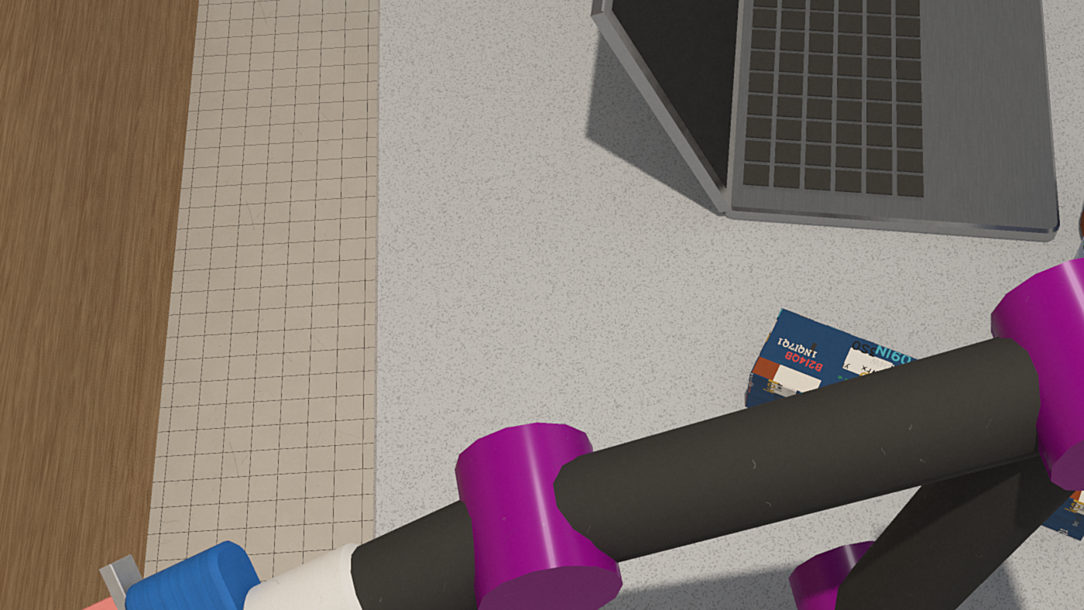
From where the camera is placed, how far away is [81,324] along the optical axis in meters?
1.414

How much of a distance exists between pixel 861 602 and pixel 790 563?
0.625 feet

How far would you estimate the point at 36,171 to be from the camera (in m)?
1.313

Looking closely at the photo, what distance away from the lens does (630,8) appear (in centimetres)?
84.4

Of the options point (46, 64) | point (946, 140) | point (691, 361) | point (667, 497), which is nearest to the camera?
point (667, 497)

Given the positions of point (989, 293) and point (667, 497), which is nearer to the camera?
point (667, 497)

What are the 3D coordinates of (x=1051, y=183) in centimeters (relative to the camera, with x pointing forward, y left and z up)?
(94.3, -31.6, 7.5)

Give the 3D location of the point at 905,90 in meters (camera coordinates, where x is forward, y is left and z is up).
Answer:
(0.986, -0.235, 0.139)

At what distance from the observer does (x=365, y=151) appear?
1861mm

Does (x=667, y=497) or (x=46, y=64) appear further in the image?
(x=46, y=64)

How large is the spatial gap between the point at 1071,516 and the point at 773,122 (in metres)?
0.313

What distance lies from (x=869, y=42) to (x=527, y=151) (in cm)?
24.0

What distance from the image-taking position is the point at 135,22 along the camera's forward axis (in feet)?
5.508

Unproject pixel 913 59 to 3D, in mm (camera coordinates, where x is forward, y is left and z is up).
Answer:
(1002, -244, 162)

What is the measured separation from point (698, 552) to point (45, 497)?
2.222 feet

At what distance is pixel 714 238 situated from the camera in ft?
3.099

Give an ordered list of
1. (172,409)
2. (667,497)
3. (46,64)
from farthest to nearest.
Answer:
(172,409), (46,64), (667,497)

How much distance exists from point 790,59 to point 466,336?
11.44 inches

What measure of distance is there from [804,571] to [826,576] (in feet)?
0.042

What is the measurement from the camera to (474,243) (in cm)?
94.9

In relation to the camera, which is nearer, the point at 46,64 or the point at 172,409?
the point at 46,64

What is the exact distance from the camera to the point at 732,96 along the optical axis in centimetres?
97.8

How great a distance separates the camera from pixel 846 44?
1.009 metres
